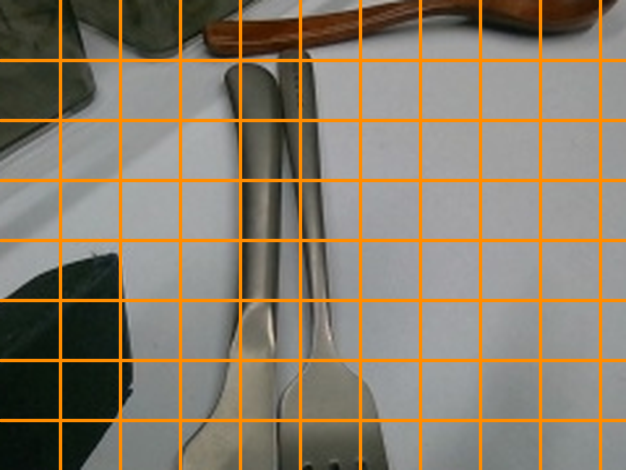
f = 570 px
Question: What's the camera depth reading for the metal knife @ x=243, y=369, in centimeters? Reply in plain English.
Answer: 13.9 cm, roughly.

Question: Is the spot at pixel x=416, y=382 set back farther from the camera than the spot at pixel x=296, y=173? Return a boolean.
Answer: false

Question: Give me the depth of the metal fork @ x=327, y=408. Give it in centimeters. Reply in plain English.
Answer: I'd estimate 13.5 cm.

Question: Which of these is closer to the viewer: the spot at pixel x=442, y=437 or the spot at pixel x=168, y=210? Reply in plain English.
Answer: I'd say the spot at pixel x=442, y=437.

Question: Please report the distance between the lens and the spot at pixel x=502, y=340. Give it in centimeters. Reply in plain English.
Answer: Maybe 14.8 cm.

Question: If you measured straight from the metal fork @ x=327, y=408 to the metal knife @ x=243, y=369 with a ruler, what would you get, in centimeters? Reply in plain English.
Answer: Estimated: 2.2 cm.

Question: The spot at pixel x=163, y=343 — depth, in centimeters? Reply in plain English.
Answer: Around 14.6 cm.

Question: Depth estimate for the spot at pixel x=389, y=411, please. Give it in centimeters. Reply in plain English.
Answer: I'd say 13.6 cm.

